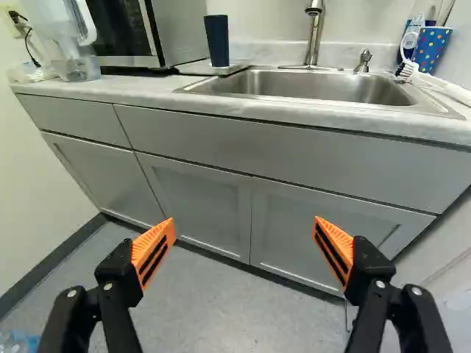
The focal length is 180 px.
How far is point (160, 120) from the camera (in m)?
0.500
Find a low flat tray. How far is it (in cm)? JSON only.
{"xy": [193, 68], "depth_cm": 67.7}
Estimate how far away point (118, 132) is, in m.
0.601
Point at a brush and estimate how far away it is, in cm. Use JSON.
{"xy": [408, 69], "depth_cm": 48.4}
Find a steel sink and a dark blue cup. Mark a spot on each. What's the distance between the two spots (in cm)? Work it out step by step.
Steel sink: at (332, 87), depth ~ 69.7 cm
Dark blue cup: at (217, 41), depth ~ 64.5 cm
Difference in the image plane ~ 47.1 cm
Depth difference = 69.7 - 64.5 = 5.2 cm
Total distance = sqrt(difference in the image plane**2 + depth difference**2) = sqrt(47.1**2 + 5.2**2) = 47.4 cm
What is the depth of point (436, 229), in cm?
41.2
